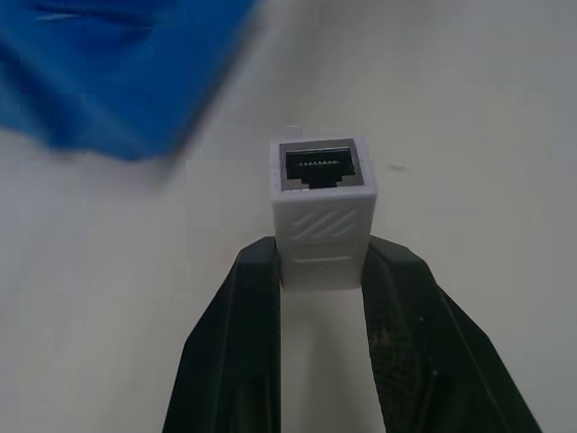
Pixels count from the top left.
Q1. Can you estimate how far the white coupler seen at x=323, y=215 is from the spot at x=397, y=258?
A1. 0.017m

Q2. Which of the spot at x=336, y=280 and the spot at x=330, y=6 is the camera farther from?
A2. the spot at x=330, y=6

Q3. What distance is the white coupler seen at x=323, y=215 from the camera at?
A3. 0.082m

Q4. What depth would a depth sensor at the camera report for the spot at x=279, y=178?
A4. 0.081m

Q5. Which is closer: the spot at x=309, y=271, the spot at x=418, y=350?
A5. the spot at x=418, y=350

